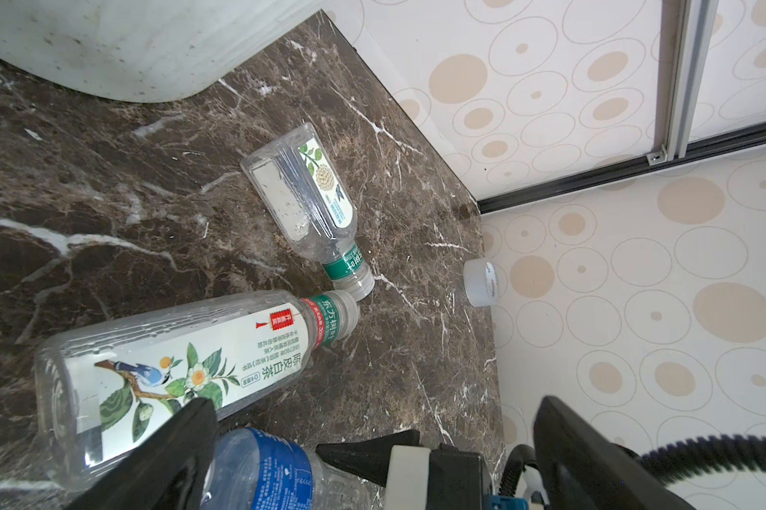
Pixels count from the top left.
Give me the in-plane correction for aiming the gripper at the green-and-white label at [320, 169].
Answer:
left by 42 mm, up by 7 mm
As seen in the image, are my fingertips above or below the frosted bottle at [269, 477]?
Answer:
above
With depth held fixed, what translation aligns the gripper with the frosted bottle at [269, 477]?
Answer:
left by 58 mm, down by 113 mm
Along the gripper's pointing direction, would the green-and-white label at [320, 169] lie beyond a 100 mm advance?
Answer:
yep
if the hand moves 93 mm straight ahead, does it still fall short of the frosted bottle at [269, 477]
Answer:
nope
